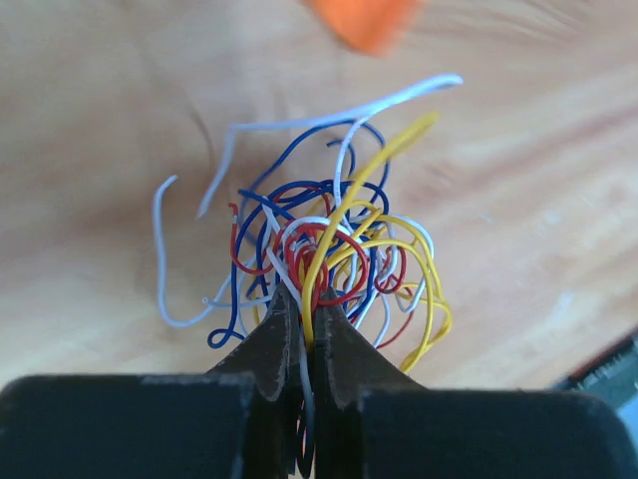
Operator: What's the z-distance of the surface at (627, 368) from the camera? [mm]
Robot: 515 mm
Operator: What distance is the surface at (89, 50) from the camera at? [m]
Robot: 0.130 m
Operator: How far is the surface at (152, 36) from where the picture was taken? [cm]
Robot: 13.7 cm
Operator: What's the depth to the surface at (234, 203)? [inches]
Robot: 6.9 in
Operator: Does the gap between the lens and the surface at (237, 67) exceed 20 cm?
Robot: no
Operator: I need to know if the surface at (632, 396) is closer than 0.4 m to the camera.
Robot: no
